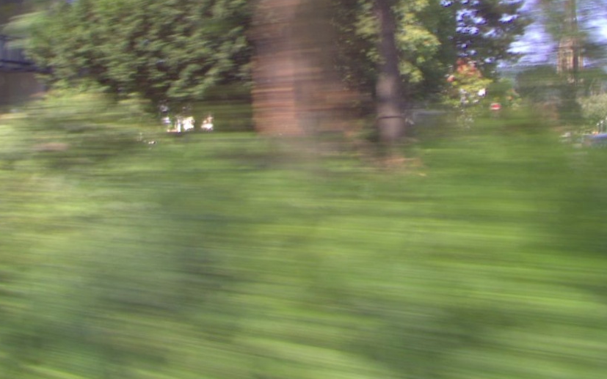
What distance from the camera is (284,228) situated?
2.85 metres

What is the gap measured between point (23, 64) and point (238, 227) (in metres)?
26.4

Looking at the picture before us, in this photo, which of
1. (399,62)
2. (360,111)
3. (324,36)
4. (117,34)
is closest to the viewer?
(324,36)

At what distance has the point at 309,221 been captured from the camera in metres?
2.65

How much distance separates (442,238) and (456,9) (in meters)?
1.26

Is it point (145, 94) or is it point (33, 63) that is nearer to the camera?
point (145, 94)

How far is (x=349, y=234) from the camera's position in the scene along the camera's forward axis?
3.13 m

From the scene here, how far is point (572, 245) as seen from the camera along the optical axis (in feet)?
10.4

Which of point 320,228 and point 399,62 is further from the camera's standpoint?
point 399,62

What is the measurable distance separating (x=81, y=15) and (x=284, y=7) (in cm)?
1932

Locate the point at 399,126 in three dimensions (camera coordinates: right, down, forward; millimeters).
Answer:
(1864, -1192, 14135)

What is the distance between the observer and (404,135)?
46.5 ft

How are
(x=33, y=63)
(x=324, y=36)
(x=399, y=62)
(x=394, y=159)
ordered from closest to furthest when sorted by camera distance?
(x=324, y=36), (x=394, y=159), (x=399, y=62), (x=33, y=63)

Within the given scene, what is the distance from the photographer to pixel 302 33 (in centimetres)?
439

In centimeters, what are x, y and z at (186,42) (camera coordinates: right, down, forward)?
(-365, -435, 2190)

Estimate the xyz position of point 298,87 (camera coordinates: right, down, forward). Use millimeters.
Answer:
(-34, -601, 4401)

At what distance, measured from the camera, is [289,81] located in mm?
4428

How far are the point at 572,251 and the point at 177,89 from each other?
765 inches

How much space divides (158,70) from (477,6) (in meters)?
21.1

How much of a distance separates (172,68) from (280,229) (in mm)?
19553

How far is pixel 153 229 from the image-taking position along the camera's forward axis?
2.80 m

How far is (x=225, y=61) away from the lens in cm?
2159

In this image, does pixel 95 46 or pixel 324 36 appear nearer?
pixel 324 36
